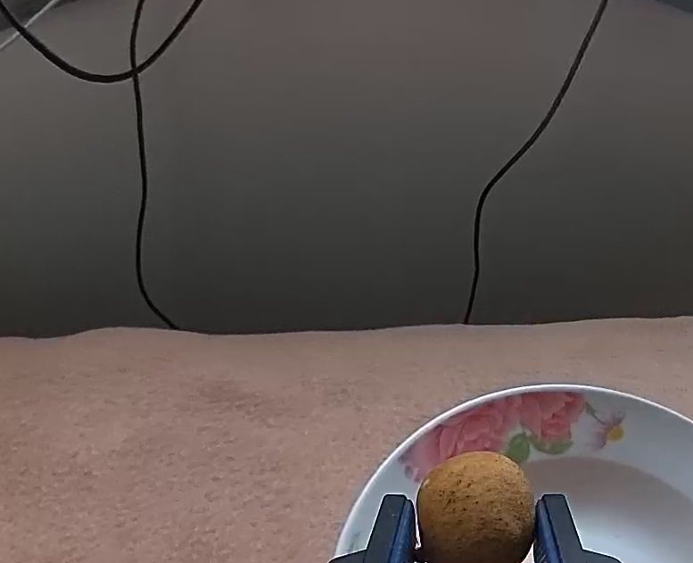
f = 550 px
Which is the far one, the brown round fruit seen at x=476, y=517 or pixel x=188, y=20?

Pixel x=188, y=20.

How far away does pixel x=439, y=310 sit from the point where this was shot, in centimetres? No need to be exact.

43 cm.

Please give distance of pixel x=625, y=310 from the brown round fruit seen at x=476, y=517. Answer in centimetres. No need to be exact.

44 cm.

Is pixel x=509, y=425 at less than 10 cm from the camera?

No.

